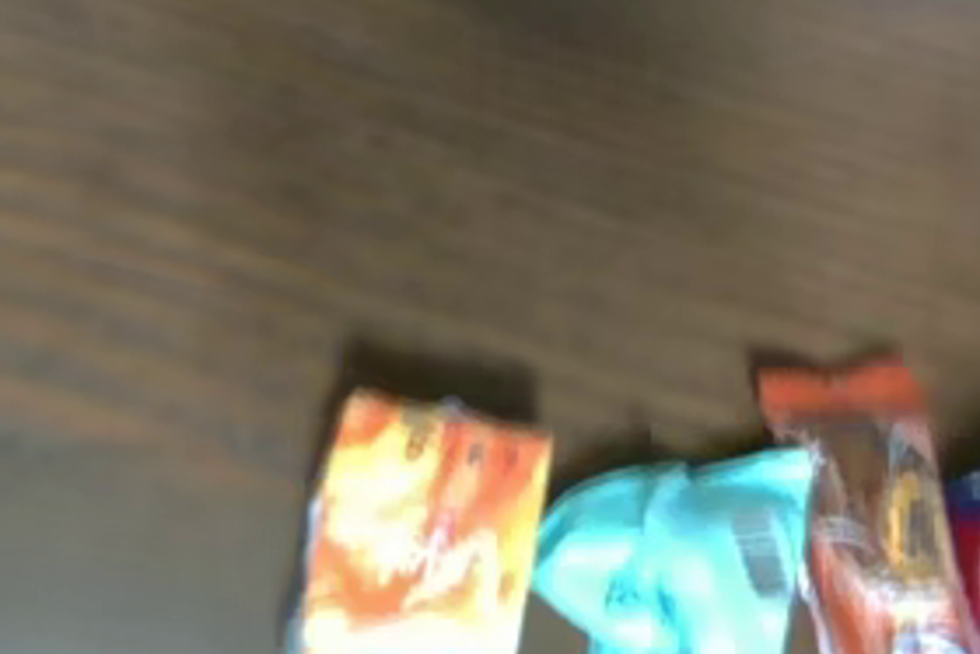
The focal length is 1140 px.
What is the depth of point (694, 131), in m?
0.312
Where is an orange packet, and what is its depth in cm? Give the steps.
Pixel: (435, 473)
Edge pixels: (304, 549), (528, 590)
Size in pixels = √((528 − 304)² + (590 − 549)²) = 228 px
Physical size ≈ 5.3 cm
Depth = focal length × physical size ÷ size in pixels = 1140 × 5.3 ÷ 228 = 26.5 cm
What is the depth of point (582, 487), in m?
0.302
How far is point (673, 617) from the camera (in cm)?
26.3
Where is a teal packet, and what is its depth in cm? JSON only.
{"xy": [670, 571], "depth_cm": 26.3}
